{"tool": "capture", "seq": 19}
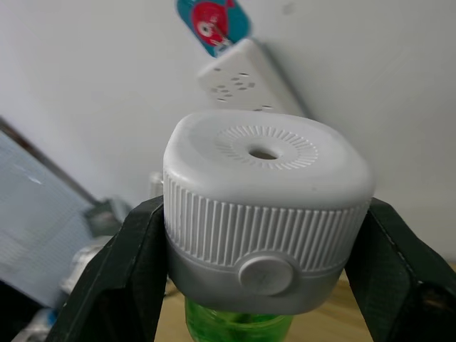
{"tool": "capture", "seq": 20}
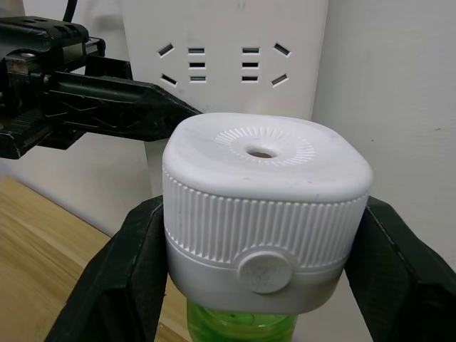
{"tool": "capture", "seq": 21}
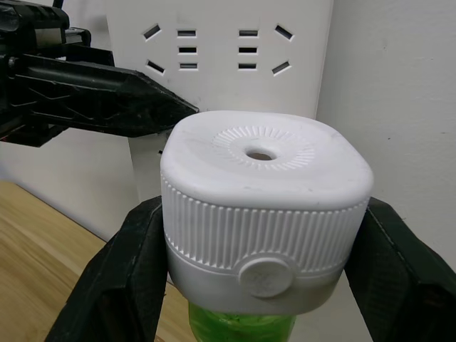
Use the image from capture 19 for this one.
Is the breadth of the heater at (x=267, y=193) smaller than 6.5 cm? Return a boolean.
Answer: true
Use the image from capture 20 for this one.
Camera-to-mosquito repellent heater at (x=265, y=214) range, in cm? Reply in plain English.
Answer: Depth: 6 cm.
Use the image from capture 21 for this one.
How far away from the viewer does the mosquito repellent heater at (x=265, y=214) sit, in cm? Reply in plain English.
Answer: It's 6 cm away.
